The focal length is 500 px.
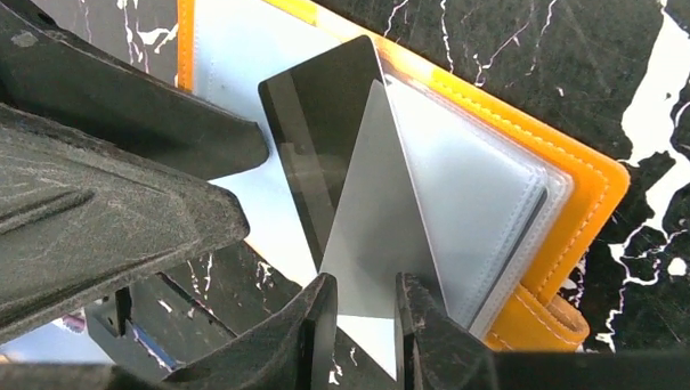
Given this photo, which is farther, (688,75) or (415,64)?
(415,64)

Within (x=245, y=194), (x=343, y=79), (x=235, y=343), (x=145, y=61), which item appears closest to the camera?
(x=235, y=343)

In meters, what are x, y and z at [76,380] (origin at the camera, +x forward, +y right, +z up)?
(0.037, -0.020, -0.014)

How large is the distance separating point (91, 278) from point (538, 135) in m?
0.12

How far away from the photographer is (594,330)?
130 mm

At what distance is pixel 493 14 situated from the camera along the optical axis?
123mm

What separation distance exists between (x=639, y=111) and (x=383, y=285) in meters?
0.09

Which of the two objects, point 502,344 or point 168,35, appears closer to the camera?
point 502,344

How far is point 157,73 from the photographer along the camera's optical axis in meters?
0.22

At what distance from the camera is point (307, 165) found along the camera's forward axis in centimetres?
16.6

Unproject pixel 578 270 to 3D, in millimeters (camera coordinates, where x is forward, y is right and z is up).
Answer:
(128, 63, -20)

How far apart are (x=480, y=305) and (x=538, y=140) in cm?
4.8

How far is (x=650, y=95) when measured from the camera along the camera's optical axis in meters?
0.11

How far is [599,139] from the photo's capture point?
11.5cm

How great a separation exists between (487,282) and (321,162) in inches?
2.54

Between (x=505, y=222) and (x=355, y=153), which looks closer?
(x=505, y=222)

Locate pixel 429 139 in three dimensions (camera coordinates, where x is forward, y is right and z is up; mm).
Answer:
(131, 23, 15)

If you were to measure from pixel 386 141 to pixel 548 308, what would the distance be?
65mm

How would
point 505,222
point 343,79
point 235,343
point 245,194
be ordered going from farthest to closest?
point 245,194 → point 343,79 → point 505,222 → point 235,343

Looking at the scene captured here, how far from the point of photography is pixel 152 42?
0.719 ft

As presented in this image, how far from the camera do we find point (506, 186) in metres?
0.12

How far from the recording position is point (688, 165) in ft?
0.34

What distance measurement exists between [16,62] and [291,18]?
0.09 metres
